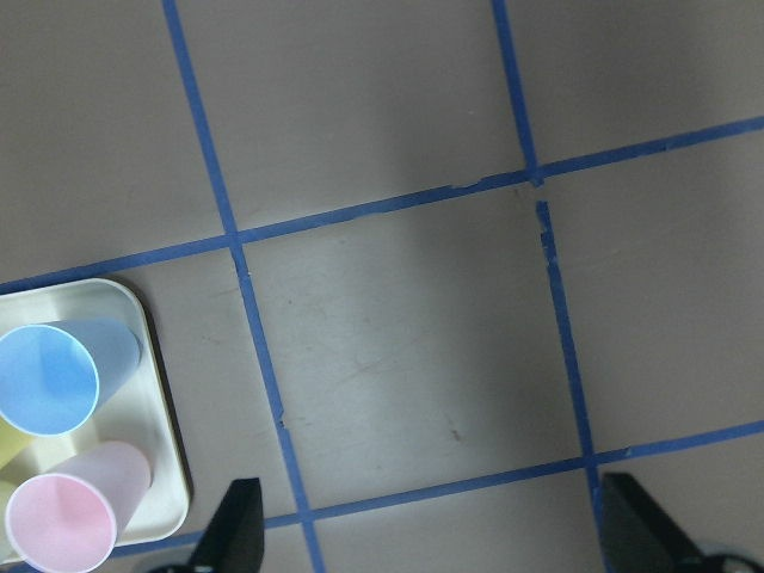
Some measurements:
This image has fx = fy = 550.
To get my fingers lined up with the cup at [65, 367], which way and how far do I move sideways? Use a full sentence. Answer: The lateral move that lines the hand up with the cup at [65, 367] is 23.8 cm left.
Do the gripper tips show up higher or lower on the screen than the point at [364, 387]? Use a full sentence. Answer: In the image, the gripper tips appear lower than the point at [364, 387].
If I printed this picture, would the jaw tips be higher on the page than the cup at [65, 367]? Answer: No.
